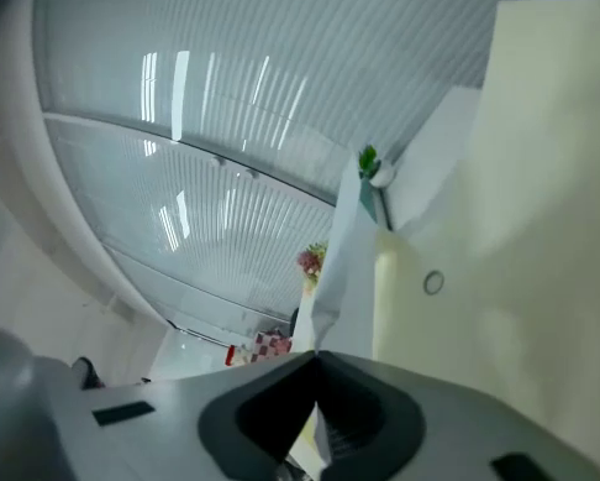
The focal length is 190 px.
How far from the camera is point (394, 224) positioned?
1.051ft

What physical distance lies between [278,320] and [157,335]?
3.066m

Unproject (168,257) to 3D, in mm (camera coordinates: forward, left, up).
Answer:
(1040, 813, -93)

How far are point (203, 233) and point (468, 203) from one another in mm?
899

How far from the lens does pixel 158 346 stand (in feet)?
8.774

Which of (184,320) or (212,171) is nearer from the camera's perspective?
(212,171)

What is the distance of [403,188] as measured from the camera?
1.092 ft

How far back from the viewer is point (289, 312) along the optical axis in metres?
1.215

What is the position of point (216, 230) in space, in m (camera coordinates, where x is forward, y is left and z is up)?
(0.775, 0.356, 0.045)

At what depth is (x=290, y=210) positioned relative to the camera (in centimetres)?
62.4

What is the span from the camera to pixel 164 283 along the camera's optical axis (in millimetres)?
1379

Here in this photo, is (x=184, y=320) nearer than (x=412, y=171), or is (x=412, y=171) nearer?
(x=412, y=171)

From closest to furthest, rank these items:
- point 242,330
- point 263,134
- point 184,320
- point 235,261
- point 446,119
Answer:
point 446,119, point 263,134, point 235,261, point 242,330, point 184,320

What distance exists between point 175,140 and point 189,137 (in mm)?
54

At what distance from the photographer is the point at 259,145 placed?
49.5cm

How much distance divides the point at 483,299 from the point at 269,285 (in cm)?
96.6

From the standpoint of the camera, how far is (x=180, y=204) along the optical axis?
0.707m

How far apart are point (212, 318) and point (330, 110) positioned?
77.79 inches

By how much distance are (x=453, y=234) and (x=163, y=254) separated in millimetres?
1328

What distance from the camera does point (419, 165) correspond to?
0.305 m

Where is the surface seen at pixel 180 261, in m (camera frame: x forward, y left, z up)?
(1.038, 0.721, -0.116)

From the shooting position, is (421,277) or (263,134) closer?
(421,277)

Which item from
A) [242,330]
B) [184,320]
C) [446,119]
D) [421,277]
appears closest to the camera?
[421,277]
